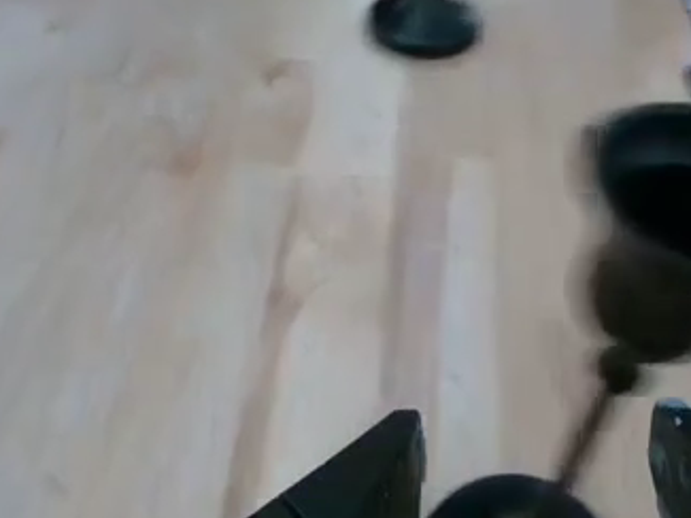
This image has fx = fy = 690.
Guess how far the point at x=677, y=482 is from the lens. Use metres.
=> 0.086
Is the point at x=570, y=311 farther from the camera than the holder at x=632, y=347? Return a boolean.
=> True
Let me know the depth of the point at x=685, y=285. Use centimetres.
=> 7.8
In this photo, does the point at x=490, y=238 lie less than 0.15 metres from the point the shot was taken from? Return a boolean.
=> False
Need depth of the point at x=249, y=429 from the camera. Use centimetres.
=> 25.2
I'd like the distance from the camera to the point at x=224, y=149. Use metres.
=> 0.358
